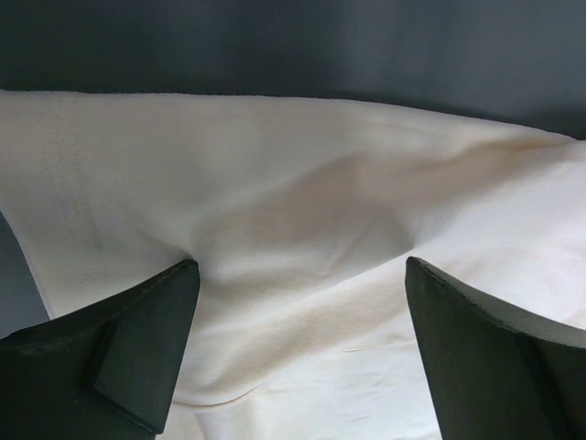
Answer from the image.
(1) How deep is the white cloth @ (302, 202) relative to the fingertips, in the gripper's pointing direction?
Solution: ~0.010 m
